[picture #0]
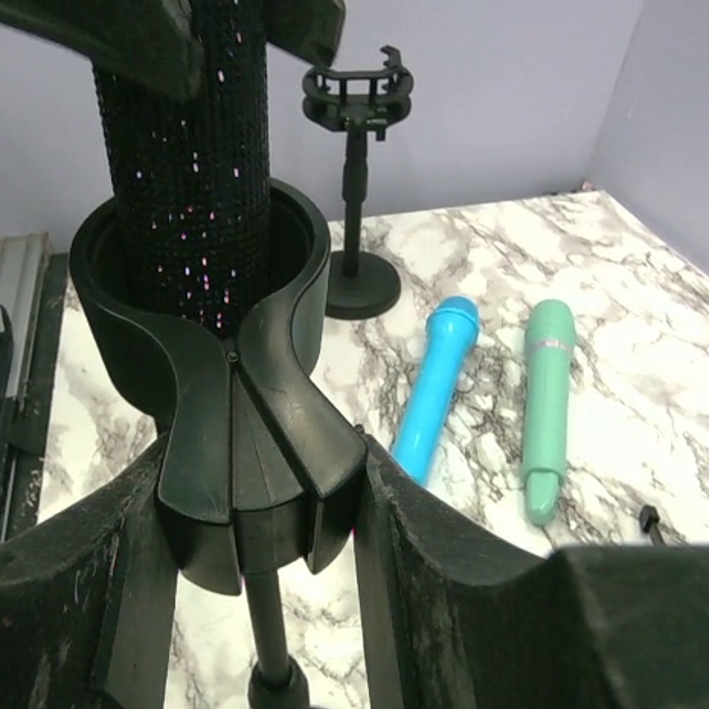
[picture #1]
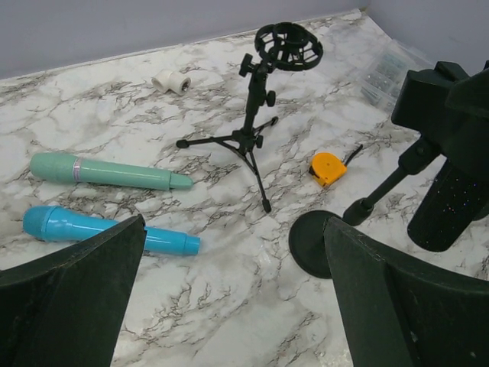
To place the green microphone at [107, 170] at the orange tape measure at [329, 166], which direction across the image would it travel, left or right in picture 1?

right

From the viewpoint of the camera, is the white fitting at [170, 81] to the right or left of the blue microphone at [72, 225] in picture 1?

right

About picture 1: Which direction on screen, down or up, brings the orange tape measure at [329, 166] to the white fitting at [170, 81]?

up

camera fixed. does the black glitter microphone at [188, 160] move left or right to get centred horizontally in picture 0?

right

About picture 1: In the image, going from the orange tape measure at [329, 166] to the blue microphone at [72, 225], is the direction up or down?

down

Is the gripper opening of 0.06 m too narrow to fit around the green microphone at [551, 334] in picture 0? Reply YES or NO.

NO

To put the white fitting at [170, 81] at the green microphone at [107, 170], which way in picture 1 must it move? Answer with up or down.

down

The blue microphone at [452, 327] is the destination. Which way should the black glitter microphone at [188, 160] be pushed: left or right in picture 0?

right

